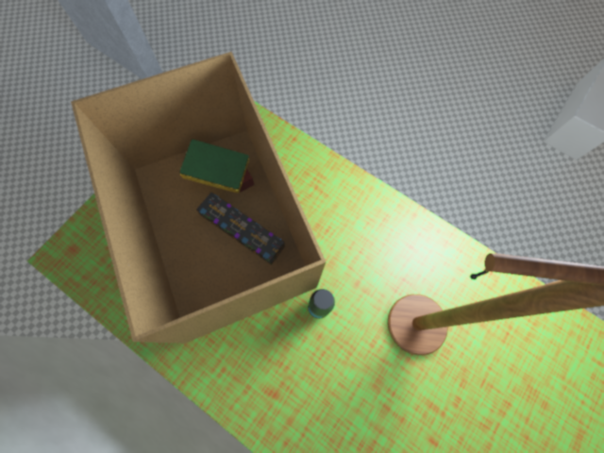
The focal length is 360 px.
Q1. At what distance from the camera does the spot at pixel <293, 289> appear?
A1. Somewhere near 57.7 centimeters.

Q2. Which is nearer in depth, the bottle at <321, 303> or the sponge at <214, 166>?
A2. The bottle is nearer.

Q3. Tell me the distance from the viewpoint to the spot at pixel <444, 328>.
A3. Looks like 65.0 centimeters.

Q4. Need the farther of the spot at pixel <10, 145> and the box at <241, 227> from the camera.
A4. The more distant is the spot at pixel <10, 145>.

